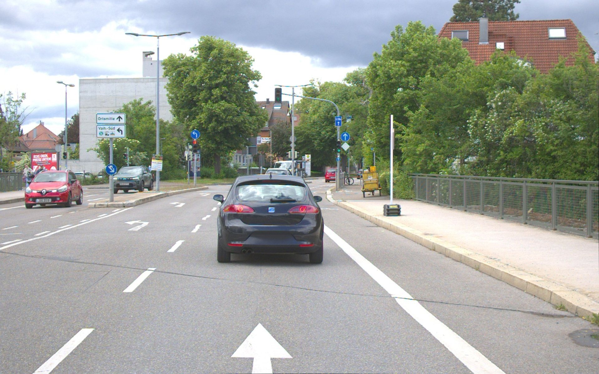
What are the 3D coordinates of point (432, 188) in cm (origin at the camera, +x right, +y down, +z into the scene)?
(528, 21, 4175)

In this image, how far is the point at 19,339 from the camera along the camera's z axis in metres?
9.47

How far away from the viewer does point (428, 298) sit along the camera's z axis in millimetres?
12924

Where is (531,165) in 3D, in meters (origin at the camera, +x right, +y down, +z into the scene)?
(9.24, -0.71, 42.18)

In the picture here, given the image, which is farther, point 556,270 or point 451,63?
point 451,63

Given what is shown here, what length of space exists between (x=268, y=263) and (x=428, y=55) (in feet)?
107

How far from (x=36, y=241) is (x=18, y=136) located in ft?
157

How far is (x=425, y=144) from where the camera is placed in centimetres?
4438

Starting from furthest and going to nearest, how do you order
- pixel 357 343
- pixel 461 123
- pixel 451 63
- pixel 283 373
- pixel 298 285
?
pixel 451 63
pixel 461 123
pixel 298 285
pixel 357 343
pixel 283 373

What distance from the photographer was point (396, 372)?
8112 millimetres

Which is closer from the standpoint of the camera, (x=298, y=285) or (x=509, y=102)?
(x=298, y=285)

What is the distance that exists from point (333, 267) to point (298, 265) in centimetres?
55

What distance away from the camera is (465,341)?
9.82m

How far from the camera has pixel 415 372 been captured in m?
8.20

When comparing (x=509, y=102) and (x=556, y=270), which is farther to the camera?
(x=509, y=102)

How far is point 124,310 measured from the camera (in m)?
11.4

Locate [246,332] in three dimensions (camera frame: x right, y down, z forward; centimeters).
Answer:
(-47, 140, 1003)

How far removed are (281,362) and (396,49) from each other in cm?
4090

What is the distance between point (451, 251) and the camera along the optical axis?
778 inches

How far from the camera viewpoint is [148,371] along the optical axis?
8092mm

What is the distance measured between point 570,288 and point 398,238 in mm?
10885

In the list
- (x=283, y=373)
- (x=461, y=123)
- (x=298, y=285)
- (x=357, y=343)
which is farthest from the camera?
(x=461, y=123)

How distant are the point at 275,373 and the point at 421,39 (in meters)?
42.6
